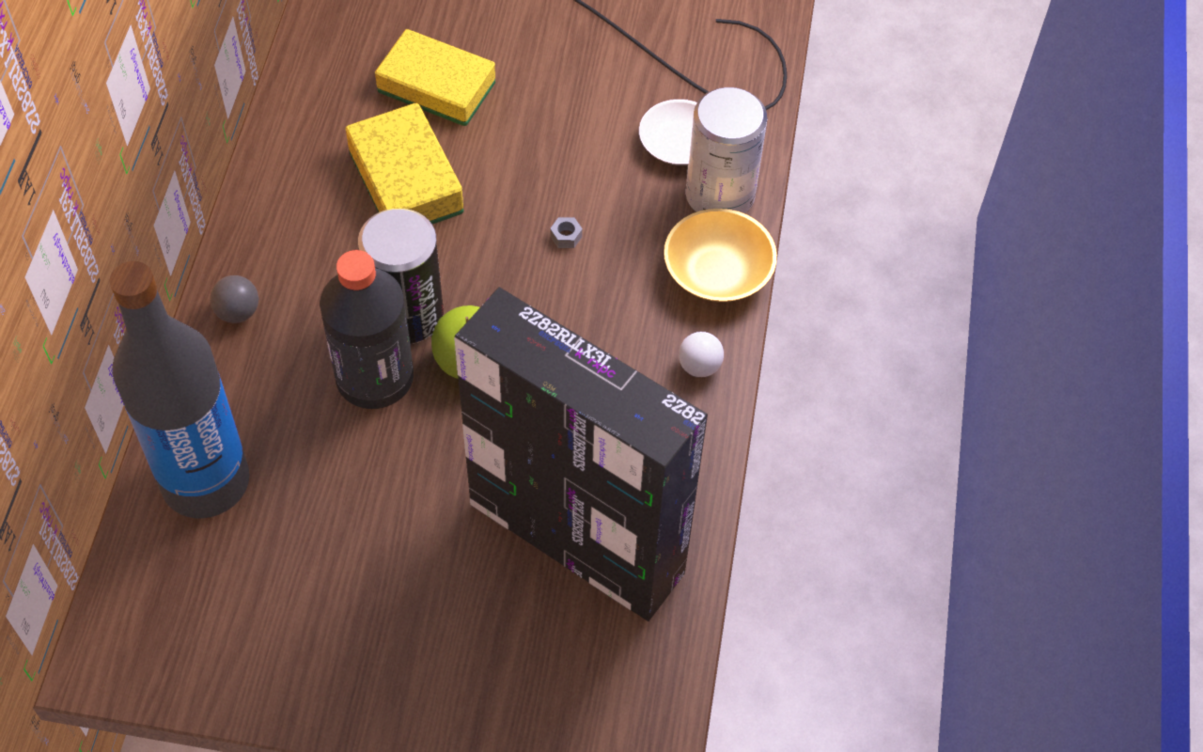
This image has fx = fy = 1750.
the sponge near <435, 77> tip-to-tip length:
11 cm.
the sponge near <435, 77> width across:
7 cm.
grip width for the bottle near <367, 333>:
7 cm.
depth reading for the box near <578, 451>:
128 cm.
